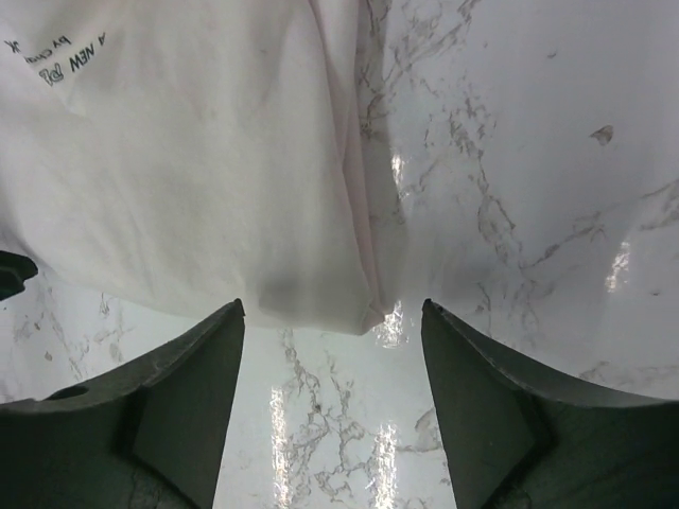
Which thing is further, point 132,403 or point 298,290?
point 298,290

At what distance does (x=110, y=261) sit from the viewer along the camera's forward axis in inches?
7.81

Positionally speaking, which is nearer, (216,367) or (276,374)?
(216,367)

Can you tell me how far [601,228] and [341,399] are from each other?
0.415ft

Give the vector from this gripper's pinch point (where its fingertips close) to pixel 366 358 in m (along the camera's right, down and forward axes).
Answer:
(0.014, 0.024, 0.029)

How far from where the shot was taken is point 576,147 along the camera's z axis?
0.403 feet

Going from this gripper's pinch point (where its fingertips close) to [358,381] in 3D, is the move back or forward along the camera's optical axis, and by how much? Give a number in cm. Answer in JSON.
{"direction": "forward", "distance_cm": 3.4}

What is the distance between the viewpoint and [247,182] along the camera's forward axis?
15.1 centimetres

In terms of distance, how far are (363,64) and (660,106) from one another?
9.0 centimetres

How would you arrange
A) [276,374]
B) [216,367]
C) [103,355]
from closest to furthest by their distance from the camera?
1. [216,367]
2. [276,374]
3. [103,355]

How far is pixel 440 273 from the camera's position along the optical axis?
0.15 m

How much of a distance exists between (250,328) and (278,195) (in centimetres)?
8.4

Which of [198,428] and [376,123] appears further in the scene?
[376,123]

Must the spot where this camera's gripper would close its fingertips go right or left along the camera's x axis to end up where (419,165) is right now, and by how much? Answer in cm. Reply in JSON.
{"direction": "right", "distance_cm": 3.1}

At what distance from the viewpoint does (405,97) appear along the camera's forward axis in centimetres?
14.3

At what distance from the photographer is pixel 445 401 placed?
0.12 meters

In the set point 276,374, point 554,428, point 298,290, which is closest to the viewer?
point 554,428

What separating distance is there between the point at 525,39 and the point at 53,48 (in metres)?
0.18

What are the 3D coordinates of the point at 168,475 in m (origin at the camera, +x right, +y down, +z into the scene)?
(-0.034, 0.044, 0.082)

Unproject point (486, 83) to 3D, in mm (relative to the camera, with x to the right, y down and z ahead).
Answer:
(47, -54, 130)

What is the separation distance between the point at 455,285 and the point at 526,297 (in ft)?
0.08

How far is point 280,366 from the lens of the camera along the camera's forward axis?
0.20 meters

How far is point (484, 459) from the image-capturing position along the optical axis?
3.42 inches

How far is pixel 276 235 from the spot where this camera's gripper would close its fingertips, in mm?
35

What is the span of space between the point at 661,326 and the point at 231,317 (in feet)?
0.43

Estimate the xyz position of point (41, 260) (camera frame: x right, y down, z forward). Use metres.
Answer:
(-0.172, 0.003, 0.239)

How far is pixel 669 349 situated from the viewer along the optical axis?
12.5cm
